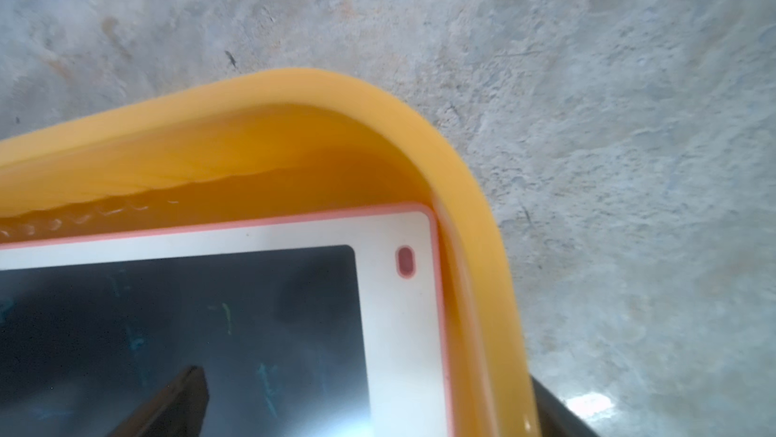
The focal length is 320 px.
[request] From fingertips to the tablet, what's the distance? Roughly is fine.
[reply] 0.03 meters
